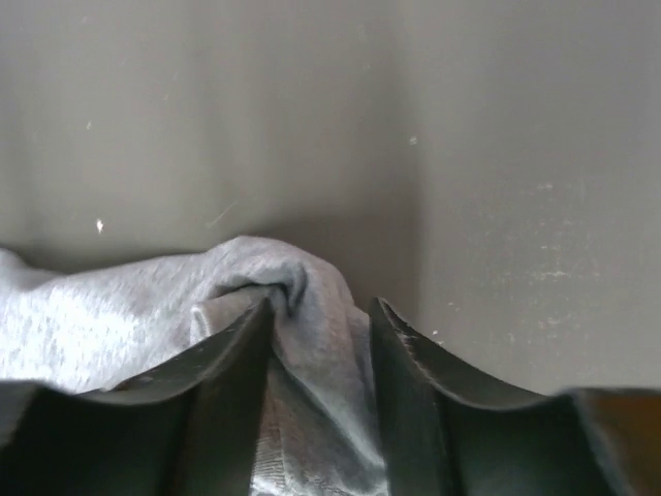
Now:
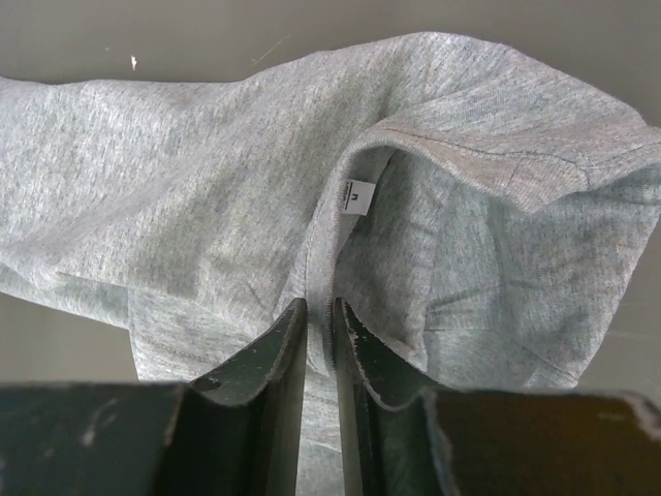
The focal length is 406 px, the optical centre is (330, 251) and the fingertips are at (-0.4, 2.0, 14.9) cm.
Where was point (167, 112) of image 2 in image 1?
[129, 312]
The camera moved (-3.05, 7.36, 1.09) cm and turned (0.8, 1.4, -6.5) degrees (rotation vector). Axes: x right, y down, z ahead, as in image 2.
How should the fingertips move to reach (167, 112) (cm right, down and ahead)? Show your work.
Same point in image 1: (129, 312)
Lens distortion: small
Corrected for the turn = (129, 312) rotated by (-0.8, -1.4, 6.5) degrees = (110, 295)
Shift in y = 295 − 112 = 183 px
Pixels from centre = 295 − 251 = 44 px
Depth = (focal length × move down − pixels from centre × move ahead) ÷ shift = (406 × 7.36 − 44 × 1.09) ÷ 183 = (2988.16 − 47.96) ÷ 183 = 2940.2 ÷ 183 = 16.1 cm
Right of the camera = (x − centre x) × depth ÷ focal length = (167 − 330) × 16.1 ÷ 406 = -6.5 cm
Down from the camera = (y − centre y) × depth ÷ focal length = (112 − 251) × 16.1 ÷ 406 = -5.5 cm
From the fingertips = (right, down, depth) − fingertips = (-6.5, -5.5, 16.1) − (-0.4, 2.0, 14.9) = (-6.1, -7.5, 1.2) cm
Would closing now pinch that exact spot? no
